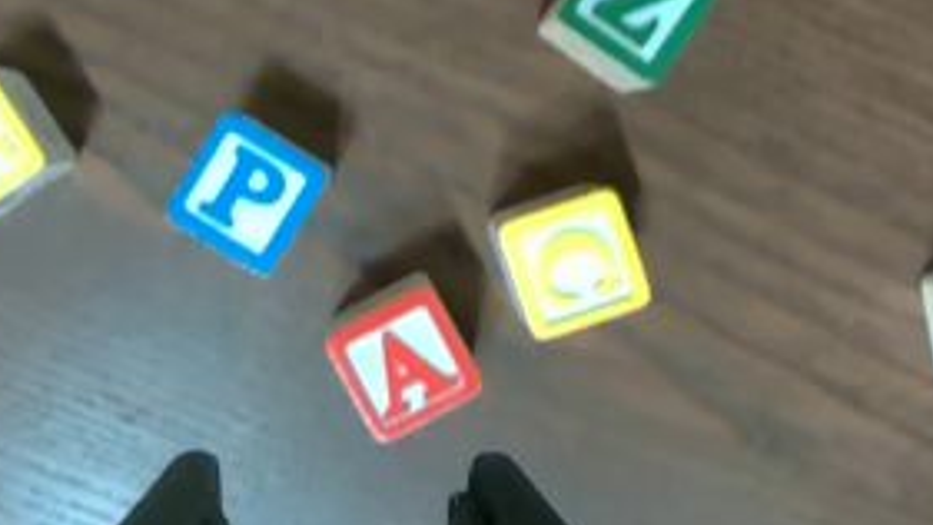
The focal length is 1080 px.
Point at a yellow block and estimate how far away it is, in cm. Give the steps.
Position in the image: (569, 250)
Endpoints: (551, 200), (592, 323)
Apparent size = sqrt((592 - 551)^2 + (323 - 200)^2) = 130 px
True size: about 3.1 cm
Distance from the camera = focal length * true size / apparent size = 1080 * 3.1 / 130 = 25.8 cm
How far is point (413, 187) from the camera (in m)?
0.293
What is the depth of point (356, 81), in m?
0.294
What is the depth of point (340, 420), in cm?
29.2
